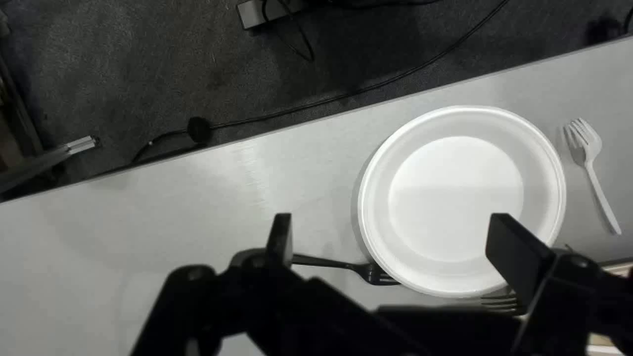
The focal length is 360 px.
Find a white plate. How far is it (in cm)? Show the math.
Position in the image: (467, 164)
Edges: (381, 266), (540, 131)
Size in pixels = sqrt((540 - 381)^2 + (266 - 131)^2) = 209 px
Physical size: about 22.6 cm
Distance from the camera = focal length * physical size / size in pixels = 360 * 22.6 / 209 = 38.9 cm
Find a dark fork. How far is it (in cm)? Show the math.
Position in the image: (370, 271)
Edges: (299, 254), (392, 278)
Size in pixels = sqrt((392 - 299)^2 + (278 - 254)^2) = 96 px
Physical size: about 12.2 cm
Distance from the camera = focal length * physical size / size in pixels = 360 * 12.2 / 96 = 45.8 cm
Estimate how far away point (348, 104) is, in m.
1.20
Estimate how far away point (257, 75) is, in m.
1.19
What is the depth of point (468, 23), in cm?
112.3
